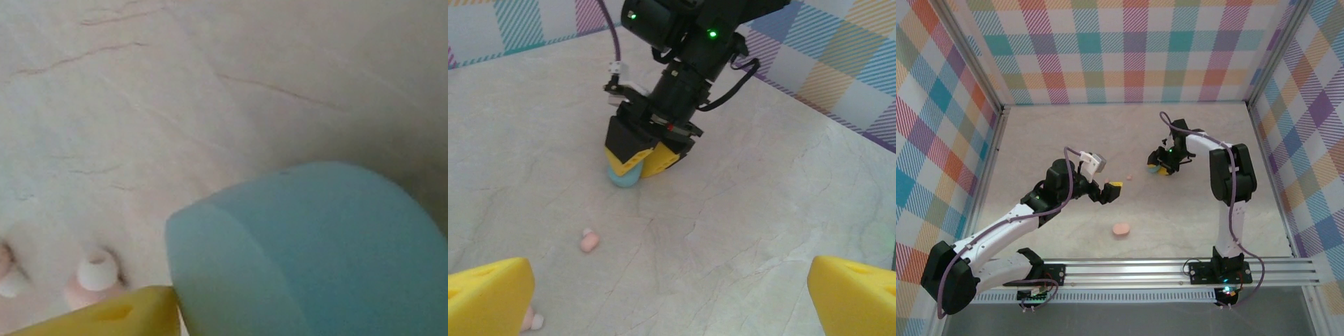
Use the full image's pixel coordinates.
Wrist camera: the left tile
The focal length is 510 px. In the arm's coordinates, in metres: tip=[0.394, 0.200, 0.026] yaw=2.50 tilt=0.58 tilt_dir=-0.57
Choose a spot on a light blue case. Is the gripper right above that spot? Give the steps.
Light blue case: pixel (323, 313)
Where the gripper would land: (298, 311)
Error right in the image ≈ 0.015 m
Error up in the image ≈ 0.028 m
Image right, in the arm's axes = (cos(yaw), sin(yaw)) = (cos(2.50), sin(2.50)) = (-0.801, 0.598)
Image up, in the arm's axes = (-sin(yaw), cos(yaw)) = (-0.598, -0.801)
Move = error right × image right + error up × image up = 0.015 × (-0.801, 0.598) + 0.028 × (-0.598, -0.801) = (-0.029, -0.013) m
Goal = tip + move = (0.394, 0.200) + (-0.029, -0.013) = (0.365, 0.187) m
Distance to move = √((-0.029)² + (-0.013)²) = 0.032 m
Lined up (within 0.02 m)? 0.032 ≥ 0.02, so no
